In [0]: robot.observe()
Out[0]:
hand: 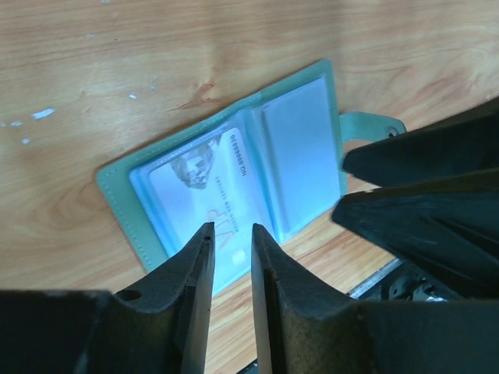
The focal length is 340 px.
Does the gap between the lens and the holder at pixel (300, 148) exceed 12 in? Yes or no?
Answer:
No.
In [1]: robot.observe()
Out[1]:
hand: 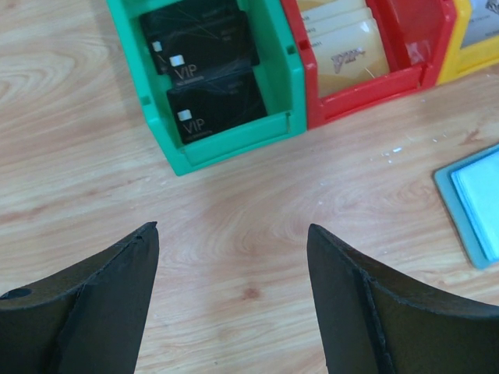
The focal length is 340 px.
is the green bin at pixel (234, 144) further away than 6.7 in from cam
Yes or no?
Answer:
Yes.
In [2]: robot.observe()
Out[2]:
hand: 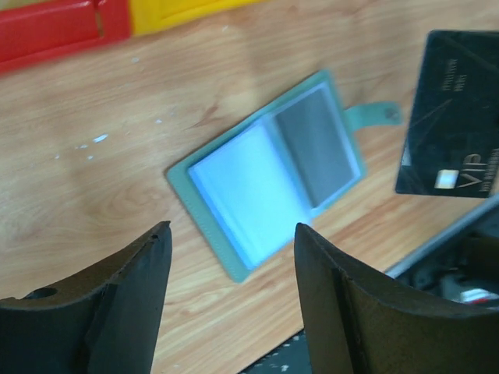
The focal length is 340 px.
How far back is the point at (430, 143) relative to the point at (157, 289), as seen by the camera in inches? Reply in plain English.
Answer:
How much farther the point at (430, 143) is than the point at (157, 289) from the camera: 2.4 in.
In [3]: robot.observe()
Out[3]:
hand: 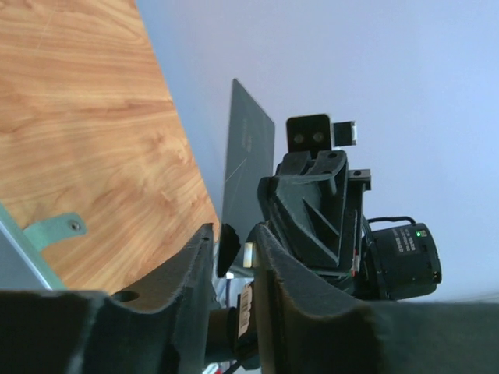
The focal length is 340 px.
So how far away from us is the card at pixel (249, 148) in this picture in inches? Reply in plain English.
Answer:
From where the picture was taken, the card at pixel (249, 148) is about 6.4 in away.
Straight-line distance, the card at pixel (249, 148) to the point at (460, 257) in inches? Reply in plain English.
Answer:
The direct distance between the card at pixel (249, 148) and the point at (460, 257) works out to 24.9 in.
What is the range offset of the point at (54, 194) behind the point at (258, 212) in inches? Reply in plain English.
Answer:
How much farther the point at (54, 194) is than the point at (258, 212) from the camera: 4.8 in.
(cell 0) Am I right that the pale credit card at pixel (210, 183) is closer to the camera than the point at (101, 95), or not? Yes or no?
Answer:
No.
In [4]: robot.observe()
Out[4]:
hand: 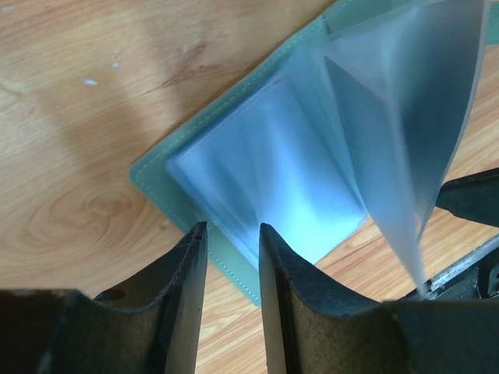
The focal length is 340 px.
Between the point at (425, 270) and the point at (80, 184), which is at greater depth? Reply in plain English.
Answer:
Between the point at (425, 270) and the point at (80, 184), the more distant from the lens is the point at (425, 270).
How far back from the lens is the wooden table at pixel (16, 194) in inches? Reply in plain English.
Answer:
The camera sees the wooden table at pixel (16, 194) at a depth of 4.6 in.
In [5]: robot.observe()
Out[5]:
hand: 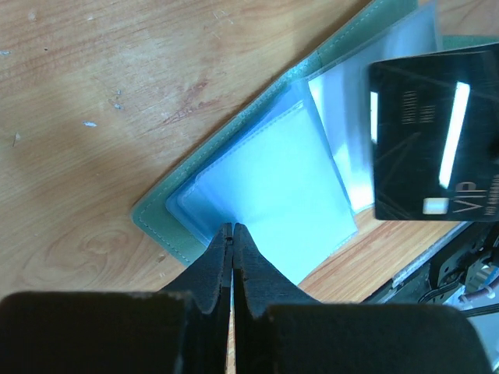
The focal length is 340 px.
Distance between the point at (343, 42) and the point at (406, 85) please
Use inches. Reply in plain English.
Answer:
Measured point to point, the point at (343, 42) and the point at (406, 85) are 1.4 in apart.
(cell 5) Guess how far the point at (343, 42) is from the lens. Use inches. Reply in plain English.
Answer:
The point at (343, 42) sits 5.8 in from the camera.
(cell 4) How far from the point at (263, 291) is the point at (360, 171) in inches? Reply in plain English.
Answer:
Taking depth into account, the point at (360, 171) and the point at (263, 291) are 3.0 in apart.
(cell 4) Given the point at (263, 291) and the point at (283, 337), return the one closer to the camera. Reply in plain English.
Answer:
When the point at (263, 291) and the point at (283, 337) are compared by distance to the camera, the closer is the point at (283, 337).
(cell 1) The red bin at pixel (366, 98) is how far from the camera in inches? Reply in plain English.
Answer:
In camera coordinates, the red bin at pixel (366, 98) has a depth of 11.5 in.
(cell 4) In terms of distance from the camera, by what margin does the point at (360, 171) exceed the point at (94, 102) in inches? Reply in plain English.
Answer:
The range offset of the point at (360, 171) beyond the point at (94, 102) is 1.6 in.
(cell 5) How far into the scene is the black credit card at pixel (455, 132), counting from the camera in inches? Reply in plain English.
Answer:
Measured from the camera, the black credit card at pixel (455, 132) is 5.4 in away.
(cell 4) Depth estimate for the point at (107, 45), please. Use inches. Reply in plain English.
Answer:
From the lens, the point at (107, 45) is about 4.4 in away.
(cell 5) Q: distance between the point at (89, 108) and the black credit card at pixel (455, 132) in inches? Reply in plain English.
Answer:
The distance of the point at (89, 108) from the black credit card at pixel (455, 132) is about 5.4 in.
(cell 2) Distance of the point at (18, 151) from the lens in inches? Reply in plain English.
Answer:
The distance from the camera to the point at (18, 151) is 7.3 in.
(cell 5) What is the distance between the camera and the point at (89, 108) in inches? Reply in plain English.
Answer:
The distance from the camera to the point at (89, 108) is 4.2 in.
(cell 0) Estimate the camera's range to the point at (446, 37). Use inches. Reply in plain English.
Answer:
The camera's distance to the point at (446, 37) comes out to 11.8 in.
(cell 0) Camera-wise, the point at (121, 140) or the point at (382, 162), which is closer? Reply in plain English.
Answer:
Weighing the point at (121, 140) against the point at (382, 162) for camera distance, the nearer is the point at (121, 140).
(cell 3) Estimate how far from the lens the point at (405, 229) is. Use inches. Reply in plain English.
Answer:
The depth of the point at (405, 229) is 12.0 in.
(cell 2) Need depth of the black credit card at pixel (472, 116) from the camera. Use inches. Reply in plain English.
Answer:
The black credit card at pixel (472, 116) appears at a camera distance of 6.9 in.
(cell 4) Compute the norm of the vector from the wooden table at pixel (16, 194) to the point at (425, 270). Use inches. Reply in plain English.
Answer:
The straight-line distance between the wooden table at pixel (16, 194) and the point at (425, 270) is 10.0 in.
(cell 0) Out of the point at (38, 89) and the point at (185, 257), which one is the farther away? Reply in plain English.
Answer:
Of the point at (38, 89) and the point at (185, 257), the camera is farther from the point at (38, 89).
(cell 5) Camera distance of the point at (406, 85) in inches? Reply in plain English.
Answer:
The camera depth at the point at (406, 85) is 5.2 in.
